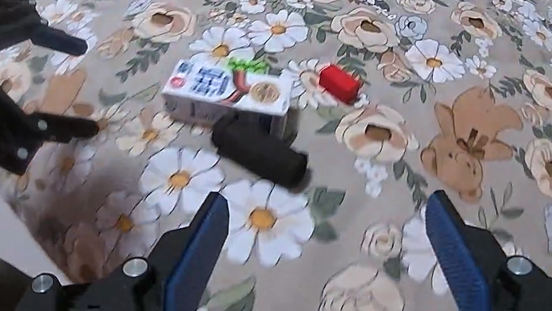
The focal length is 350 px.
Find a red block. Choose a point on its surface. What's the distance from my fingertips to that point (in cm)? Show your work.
Where the fingertips would meet: pixel (328, 208), depth ≈ 12.9 cm
Red block: pixel (336, 82), depth ≈ 35.7 cm
Forward = object depth - fingertip depth = 35.7 - 12.9 = 22.8 cm
Right of the fingertips ≈ 1.1 cm
Down from the fingertips ≈ -6.8 cm
Straight-line distance = √(forward² + right² + down²) = √(22.8² + 1.1² + (-6.8)²) = 23.8 cm
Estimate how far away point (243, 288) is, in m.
0.226
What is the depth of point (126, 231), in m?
0.241
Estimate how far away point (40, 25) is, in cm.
20.7
